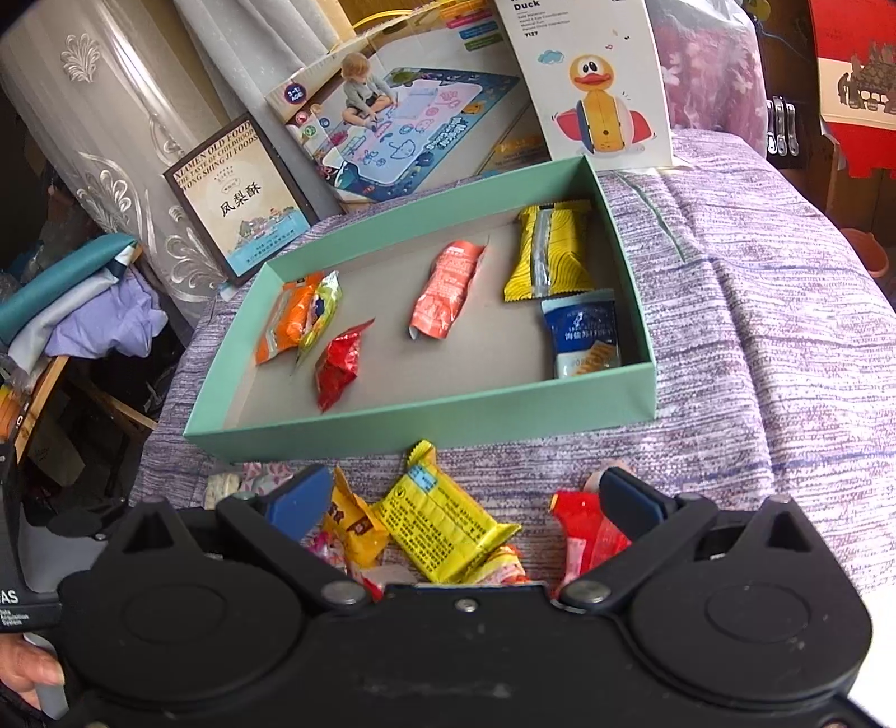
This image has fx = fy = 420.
Pick the item nearer the photo's right edge: the yellow snack pack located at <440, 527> or the blue biscuit packet located at <583, 320>?
[A] the yellow snack pack
[B] the blue biscuit packet
[B] the blue biscuit packet
If the two vertical halves of the frame changed places, would the blue biscuit packet located at <583, 320> be found to the right of the centre line?
[A] yes
[B] no
[B] no
